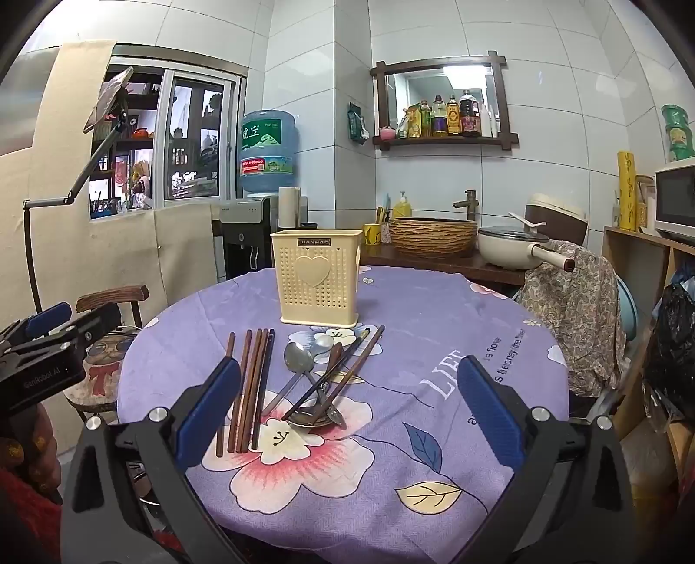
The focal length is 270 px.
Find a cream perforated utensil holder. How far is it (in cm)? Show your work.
Position in the image: (317, 263)
Edge pixels: (277, 278), (357, 278)
Size in the image = 357 - 277 = 80 px
True size ≈ 13.4 cm
Depth = focal length × true size / size in the image = 270 × 13.4 / 80 = 45.2 cm
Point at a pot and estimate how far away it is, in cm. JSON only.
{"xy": [508, 247], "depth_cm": 76.9}
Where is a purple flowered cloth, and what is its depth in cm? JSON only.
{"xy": [404, 484], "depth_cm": 15.5}
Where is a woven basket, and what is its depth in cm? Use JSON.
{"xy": [416, 235], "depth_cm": 97.9}
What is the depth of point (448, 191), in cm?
126.1
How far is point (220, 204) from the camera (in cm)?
114.6
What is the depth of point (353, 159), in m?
1.241
